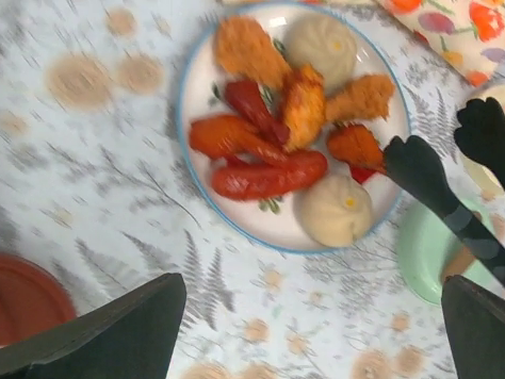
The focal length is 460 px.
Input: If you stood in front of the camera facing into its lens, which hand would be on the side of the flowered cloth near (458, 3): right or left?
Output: left
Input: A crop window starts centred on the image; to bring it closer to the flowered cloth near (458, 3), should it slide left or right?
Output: right
